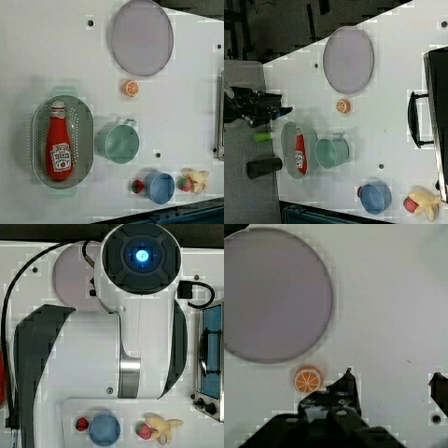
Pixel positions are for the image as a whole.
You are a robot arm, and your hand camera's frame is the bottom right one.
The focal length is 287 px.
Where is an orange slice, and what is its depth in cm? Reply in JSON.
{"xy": [307, 379], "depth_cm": 51.0}
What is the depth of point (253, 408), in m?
0.512
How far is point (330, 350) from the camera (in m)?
0.517
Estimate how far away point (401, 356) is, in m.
0.522
